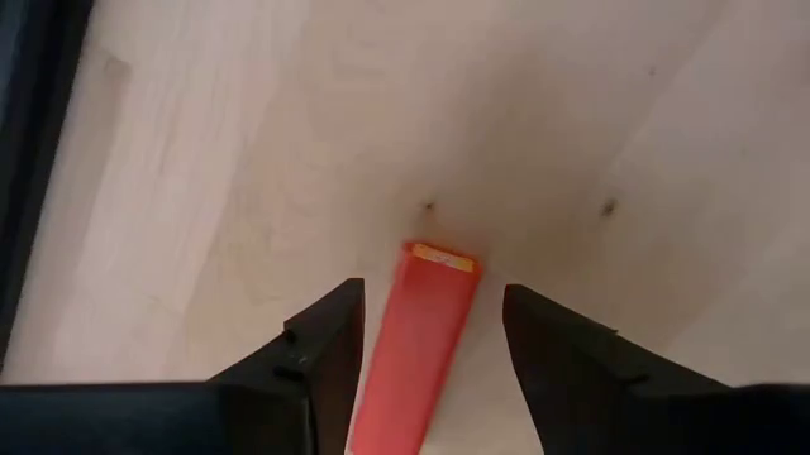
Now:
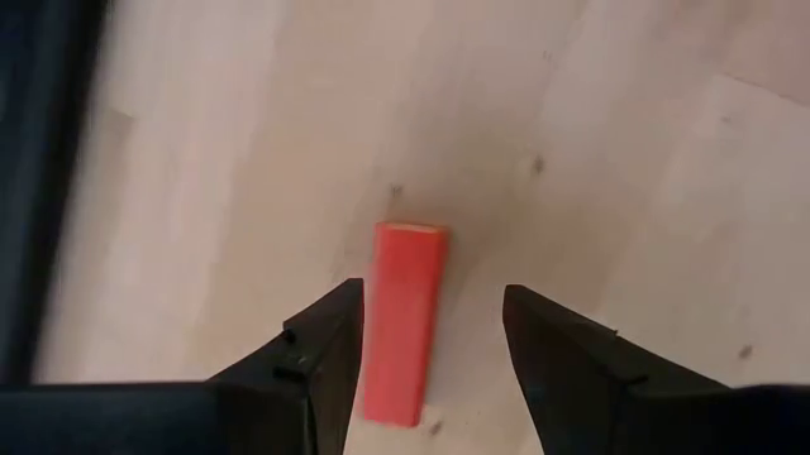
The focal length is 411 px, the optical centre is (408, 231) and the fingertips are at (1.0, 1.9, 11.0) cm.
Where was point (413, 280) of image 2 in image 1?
[435, 313]
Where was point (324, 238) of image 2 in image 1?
[337, 245]
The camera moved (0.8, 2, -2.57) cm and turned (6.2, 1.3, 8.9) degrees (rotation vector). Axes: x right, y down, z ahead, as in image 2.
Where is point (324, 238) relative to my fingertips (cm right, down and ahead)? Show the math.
Same point in image 1: (337, 245)
Lens distortion: small
Without the rotation = (337, 245) rotated by (-6.2, -1.3, -8.9) degrees = (333, 302)
Parallax in y = 302 − 238 = 64 px
Pixels from centre = 302 − 231 = 71 px
Depth = (focal length × move down − pixels from centre × move ahead) / parallax = (411 × 2 − 71 × (-2.57)) / 64 = (822 − (-182.47)) / 64 = 1004.47 / 64 = 15.7 cm
Right of the camera = (x − centre x) × depth / focal length = (324 − 408) × 15.7 / 411 = -3.2 cm
Down from the camera = (y − centre y) × depth / focal length = (238 − 231) × 15.7 / 411 = 0.3 cm
Offset = (right, down, depth) − fingertips = (-3.2, 0.3, 15.7) − (1.0, 1.9, 11.0) = (-4.2, -1.6, 4.7) cm
Would closing now pinch that exact spot? no
